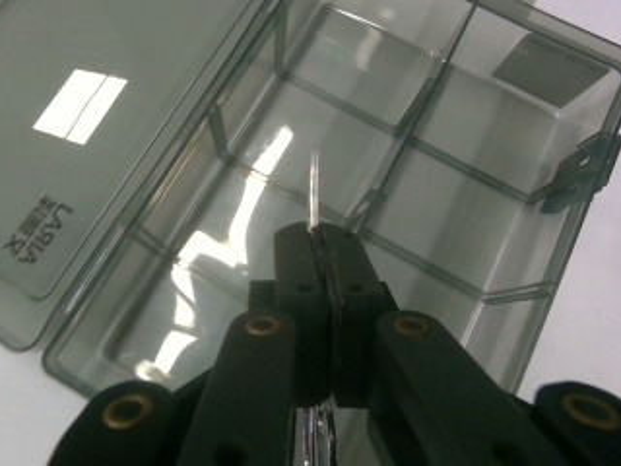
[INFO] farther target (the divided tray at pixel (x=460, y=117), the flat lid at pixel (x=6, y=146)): The divided tray
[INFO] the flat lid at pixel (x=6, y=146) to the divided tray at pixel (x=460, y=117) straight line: 7.8 inches
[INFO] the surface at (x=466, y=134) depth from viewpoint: 7.6 inches
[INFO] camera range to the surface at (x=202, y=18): 7.4 inches
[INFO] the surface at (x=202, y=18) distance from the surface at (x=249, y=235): 4.1 inches
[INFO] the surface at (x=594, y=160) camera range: 6.3 inches
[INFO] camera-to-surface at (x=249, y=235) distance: 6.7 inches
